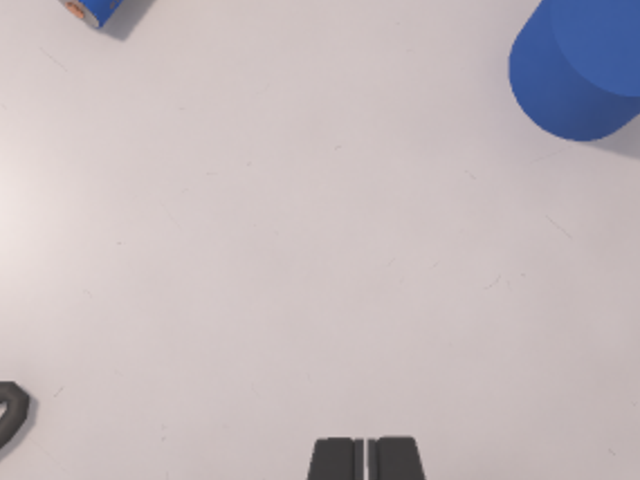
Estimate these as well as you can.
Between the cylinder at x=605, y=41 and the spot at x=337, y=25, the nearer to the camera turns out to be the cylinder at x=605, y=41.
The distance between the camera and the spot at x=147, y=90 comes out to 0.26 m.
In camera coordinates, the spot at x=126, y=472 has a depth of 0.24 m.
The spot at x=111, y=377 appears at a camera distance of 0.24 m.
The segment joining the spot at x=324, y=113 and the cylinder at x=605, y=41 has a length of 0.09 m.
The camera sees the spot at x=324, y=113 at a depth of 0.26 m.
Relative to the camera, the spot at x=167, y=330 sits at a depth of 0.25 m.
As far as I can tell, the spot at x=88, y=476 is 0.24 m from the camera.
